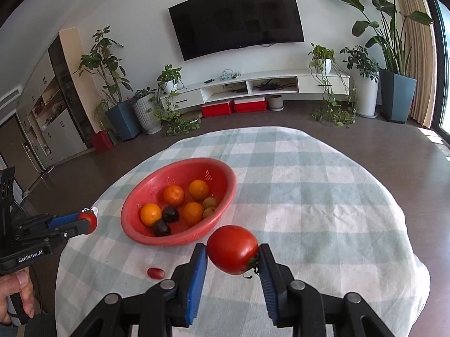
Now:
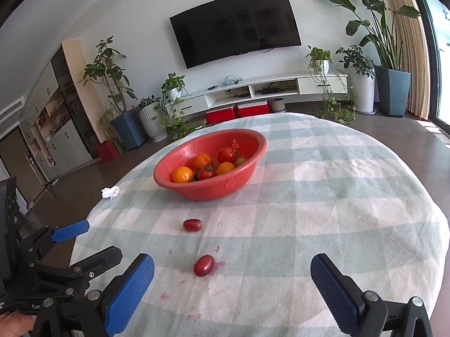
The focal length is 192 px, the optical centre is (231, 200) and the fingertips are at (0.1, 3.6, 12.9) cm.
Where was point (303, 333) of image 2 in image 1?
out of view
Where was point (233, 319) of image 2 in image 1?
out of view
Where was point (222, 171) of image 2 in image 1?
[187, 214]
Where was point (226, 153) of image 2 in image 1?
[196, 189]
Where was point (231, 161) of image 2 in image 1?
[199, 201]
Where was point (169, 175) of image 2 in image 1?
[138, 211]
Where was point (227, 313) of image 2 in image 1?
out of view
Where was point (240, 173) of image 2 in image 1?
[201, 228]
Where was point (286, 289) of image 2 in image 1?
out of view
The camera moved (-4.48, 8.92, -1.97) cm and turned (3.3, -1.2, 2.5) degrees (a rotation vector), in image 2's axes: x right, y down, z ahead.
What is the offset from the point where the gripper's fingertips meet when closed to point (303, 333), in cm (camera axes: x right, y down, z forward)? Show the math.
In image 1: out of view, so can't triangulate
Estimated depth ≈ 13.0 cm
Right of the camera ≈ 6.3 cm
Down from the camera ≈ 11.6 cm
Offset = (right, down, depth) - fingertips = (6.3, 11.6, 13.0) - (0.1, 3.6, 12.9) = (6.2, 8.0, 0.1) cm
Is that point where the fingertips would close? no
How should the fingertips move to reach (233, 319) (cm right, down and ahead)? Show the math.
In image 1: out of view, so can't triangulate
Estimated depth ≈ 15.9 cm
Right of the camera ≈ 0.2 cm
Down from the camera ≈ 11.4 cm
Offset = (right, down, depth) - fingertips = (0.2, 11.4, 15.9) - (0.1, 3.6, 12.9) = (0.1, 7.8, 3.0) cm
Is that point where the fingertips would close? no
